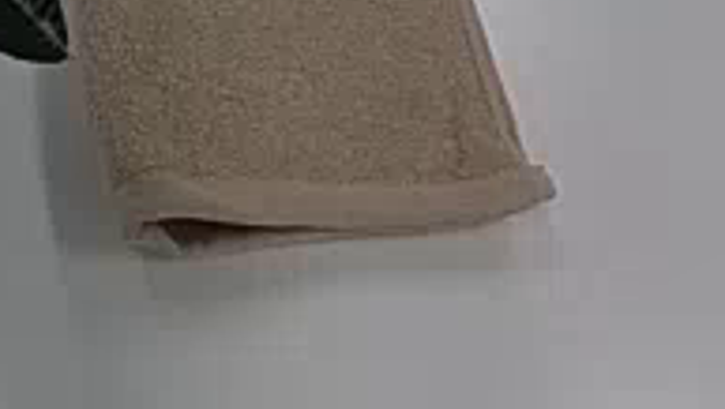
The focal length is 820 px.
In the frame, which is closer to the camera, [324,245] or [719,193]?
[324,245]

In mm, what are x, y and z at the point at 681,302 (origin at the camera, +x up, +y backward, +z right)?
(-42, -337, 135)

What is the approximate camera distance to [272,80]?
1.049 ft

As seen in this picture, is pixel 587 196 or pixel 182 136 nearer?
pixel 182 136

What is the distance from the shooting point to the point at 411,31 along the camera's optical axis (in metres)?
0.357

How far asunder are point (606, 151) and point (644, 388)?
110mm

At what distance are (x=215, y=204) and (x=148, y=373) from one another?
5.7cm

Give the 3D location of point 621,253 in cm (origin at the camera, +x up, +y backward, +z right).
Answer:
(-2.1, -34.0, 11.0)

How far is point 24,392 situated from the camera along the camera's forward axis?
0.775 ft

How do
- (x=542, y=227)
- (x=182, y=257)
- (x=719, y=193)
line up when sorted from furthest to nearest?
(x=719, y=193) > (x=542, y=227) > (x=182, y=257)

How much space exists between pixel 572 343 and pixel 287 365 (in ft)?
0.375

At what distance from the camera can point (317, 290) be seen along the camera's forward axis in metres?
0.284

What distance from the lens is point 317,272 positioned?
288mm

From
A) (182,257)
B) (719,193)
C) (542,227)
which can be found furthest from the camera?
(719,193)

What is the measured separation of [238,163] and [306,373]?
79 mm

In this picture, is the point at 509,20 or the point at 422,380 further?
the point at 509,20

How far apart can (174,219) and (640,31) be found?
26.4 cm

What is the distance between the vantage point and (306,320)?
0.277 m

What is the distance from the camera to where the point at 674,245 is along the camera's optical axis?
1.156 feet

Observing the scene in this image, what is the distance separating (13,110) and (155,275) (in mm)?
74

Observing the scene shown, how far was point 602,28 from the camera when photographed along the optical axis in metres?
0.406

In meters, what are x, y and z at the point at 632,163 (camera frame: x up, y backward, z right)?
(0.018, -0.368, 0.123)

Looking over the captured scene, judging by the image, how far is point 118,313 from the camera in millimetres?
257
